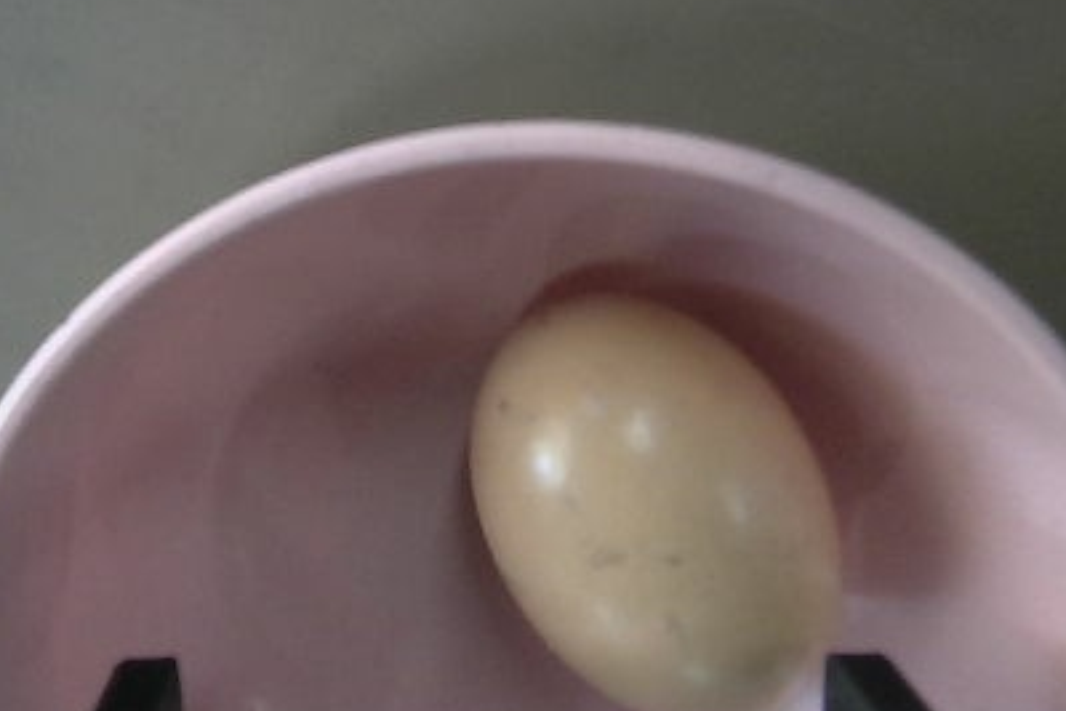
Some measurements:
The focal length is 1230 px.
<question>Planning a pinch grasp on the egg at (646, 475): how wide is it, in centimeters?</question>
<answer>Approximately 4.2 centimeters.</answer>
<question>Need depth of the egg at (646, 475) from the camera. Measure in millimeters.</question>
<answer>Maybe 147 millimeters.</answer>
